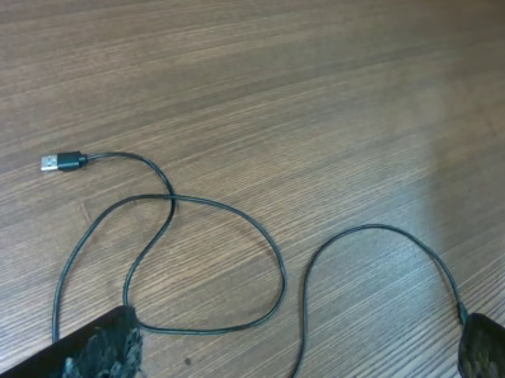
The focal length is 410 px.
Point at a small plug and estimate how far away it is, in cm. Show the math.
Pixel: (64, 162)
Edge pixels: (40, 162), (86, 160)
Span in pixels = √((86 - 40)² + (162 - 160)²) = 46 px
Physical span ≈ 3.5 cm
Depth = focal length · physical span / span in pixels = 410 · 3.5 / 46 = 31.2 cm
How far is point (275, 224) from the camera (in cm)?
38.6
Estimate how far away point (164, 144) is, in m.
0.377
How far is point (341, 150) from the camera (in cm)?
44.3
